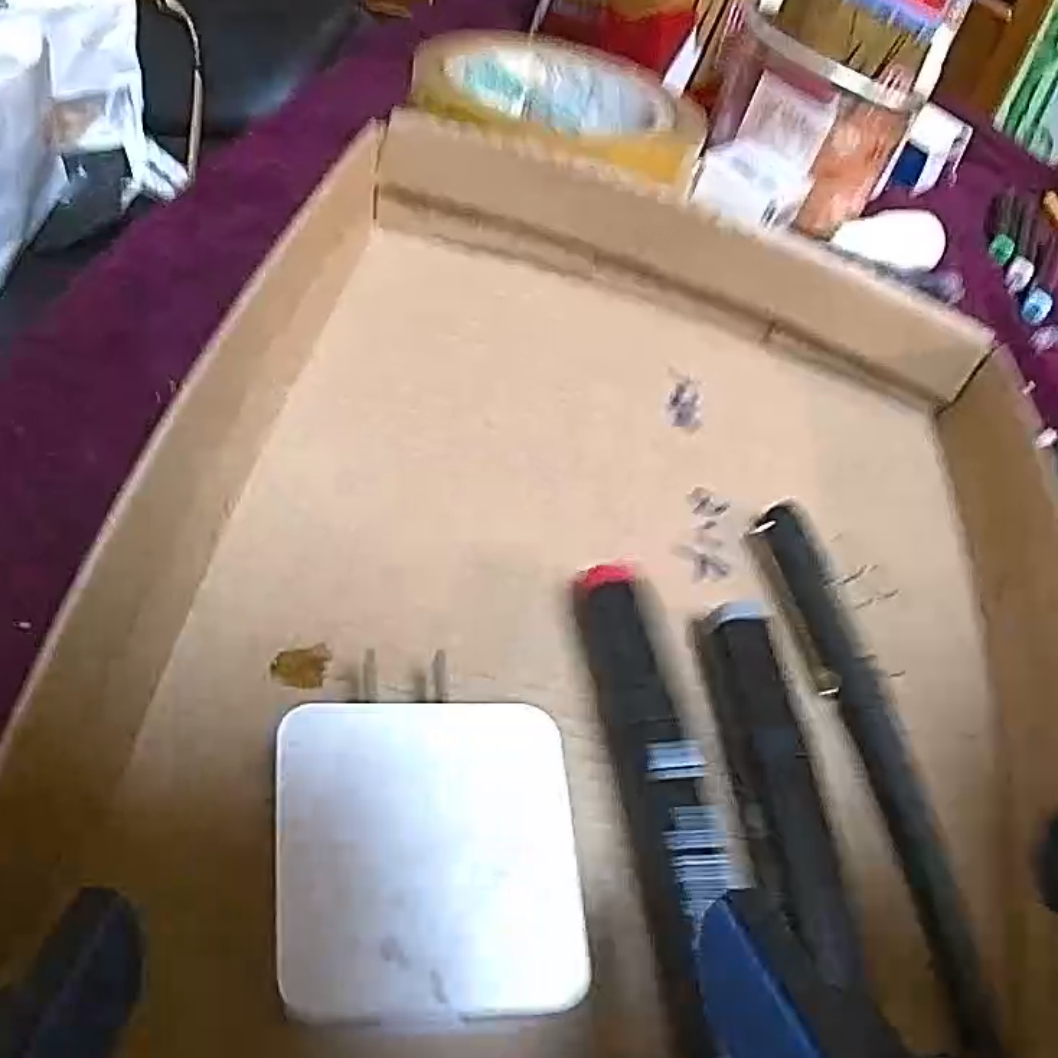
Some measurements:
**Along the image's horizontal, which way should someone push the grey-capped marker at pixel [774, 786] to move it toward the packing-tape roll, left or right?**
left

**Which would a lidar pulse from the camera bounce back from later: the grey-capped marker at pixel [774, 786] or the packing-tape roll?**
the packing-tape roll

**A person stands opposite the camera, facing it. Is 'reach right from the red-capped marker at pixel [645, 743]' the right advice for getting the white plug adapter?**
yes

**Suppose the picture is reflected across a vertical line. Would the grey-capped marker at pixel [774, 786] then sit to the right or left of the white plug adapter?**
left

